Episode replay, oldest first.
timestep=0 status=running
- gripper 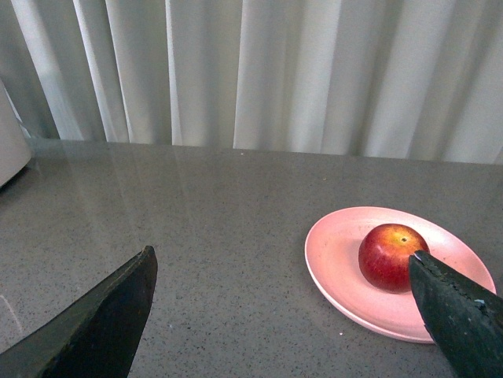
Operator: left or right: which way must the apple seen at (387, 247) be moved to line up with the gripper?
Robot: left
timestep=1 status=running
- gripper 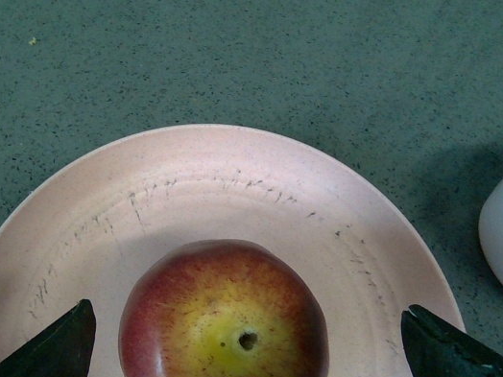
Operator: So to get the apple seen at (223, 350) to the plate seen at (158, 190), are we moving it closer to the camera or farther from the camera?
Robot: farther
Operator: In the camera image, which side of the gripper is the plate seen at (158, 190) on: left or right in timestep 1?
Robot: left
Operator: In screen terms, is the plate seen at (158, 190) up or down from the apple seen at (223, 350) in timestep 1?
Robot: up
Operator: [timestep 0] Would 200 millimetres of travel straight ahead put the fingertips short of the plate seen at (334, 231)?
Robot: yes
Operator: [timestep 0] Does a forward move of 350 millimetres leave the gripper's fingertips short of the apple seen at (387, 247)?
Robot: no
